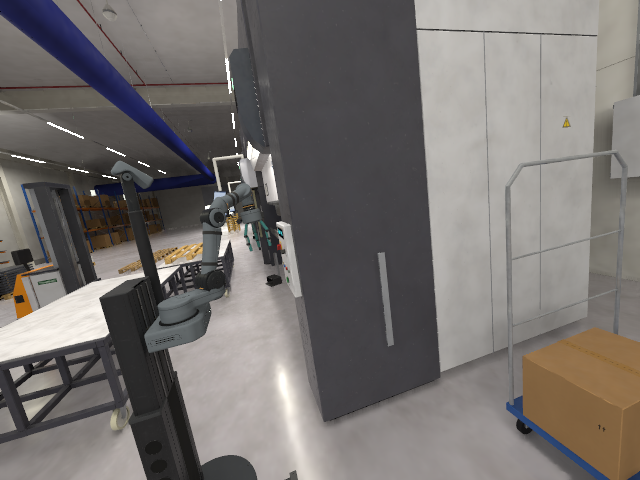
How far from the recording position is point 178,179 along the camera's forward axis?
23332 mm

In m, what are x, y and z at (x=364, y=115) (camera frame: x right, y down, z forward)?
(0.280, -0.784, 1.629)

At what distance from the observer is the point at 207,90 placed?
9983 millimetres

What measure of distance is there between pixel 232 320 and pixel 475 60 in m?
3.901

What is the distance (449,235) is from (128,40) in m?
9.376

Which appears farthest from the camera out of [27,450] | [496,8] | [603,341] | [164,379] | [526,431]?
[27,450]

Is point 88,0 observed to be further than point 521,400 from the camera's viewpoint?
Yes

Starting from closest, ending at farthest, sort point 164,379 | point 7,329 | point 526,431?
point 164,379
point 526,431
point 7,329

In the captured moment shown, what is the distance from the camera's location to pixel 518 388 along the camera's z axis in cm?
190.5

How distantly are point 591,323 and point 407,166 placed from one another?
2561 millimetres

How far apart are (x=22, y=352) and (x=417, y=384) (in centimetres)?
294.4

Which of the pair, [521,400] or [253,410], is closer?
[521,400]

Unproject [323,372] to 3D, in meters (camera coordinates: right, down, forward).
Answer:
(0.024, 0.907, 1.771)

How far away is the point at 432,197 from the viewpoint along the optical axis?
185.9cm

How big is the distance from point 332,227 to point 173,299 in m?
0.962

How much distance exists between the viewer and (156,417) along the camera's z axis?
3.256 feet

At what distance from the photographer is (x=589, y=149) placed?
88.88 inches

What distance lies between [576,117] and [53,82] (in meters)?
12.906

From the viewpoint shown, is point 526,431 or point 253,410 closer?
point 526,431

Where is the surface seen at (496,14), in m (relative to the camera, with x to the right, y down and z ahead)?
(1.244, -1.590, 1.823)

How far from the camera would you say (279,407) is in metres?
2.046

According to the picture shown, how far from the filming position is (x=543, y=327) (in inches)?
93.43

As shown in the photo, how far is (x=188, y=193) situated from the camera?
123.800ft
